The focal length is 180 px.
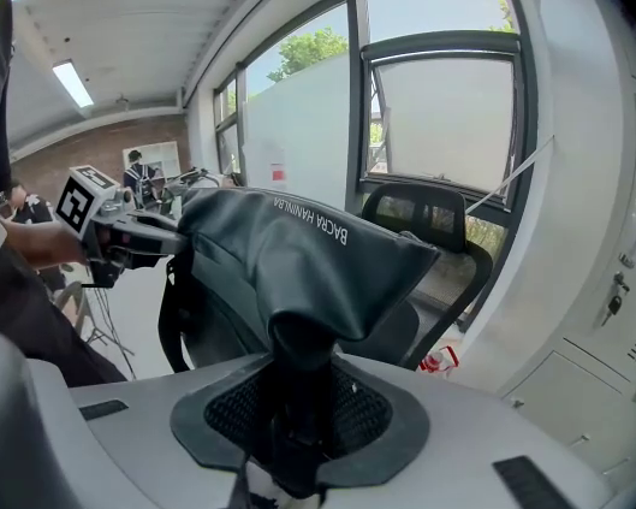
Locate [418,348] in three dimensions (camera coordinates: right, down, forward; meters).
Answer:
(0.314, 0.280, 0.482)

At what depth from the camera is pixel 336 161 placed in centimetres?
126.7

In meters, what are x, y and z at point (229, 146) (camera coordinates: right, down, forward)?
(-1.316, -1.679, 2.366)

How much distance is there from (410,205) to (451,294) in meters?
0.297

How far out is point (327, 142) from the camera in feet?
4.116

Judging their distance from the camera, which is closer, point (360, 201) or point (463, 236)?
point (463, 236)

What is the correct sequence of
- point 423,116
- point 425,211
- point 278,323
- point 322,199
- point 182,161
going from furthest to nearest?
point 182,161 > point 322,199 > point 423,116 > point 425,211 > point 278,323

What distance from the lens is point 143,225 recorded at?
0.553 feet

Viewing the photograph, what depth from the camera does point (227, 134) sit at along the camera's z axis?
2.282 m

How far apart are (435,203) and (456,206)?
2.46 inches

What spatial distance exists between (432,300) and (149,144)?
4.424m

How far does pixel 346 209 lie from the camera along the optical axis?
1.231 m

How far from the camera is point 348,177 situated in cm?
114.4

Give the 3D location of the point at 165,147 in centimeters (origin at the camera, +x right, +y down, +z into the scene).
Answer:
(-282.9, -211.0, 250.3)

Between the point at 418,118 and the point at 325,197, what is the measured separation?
860 millimetres

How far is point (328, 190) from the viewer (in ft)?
4.585

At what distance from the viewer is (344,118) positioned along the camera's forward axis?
1097 mm

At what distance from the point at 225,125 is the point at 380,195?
2.806 m

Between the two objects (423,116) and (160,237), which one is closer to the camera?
(160,237)

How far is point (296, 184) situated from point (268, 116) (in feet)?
2.710

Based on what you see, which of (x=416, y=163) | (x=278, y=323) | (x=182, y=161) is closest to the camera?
(x=278, y=323)

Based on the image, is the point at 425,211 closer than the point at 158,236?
No

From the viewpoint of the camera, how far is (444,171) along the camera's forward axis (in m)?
0.962
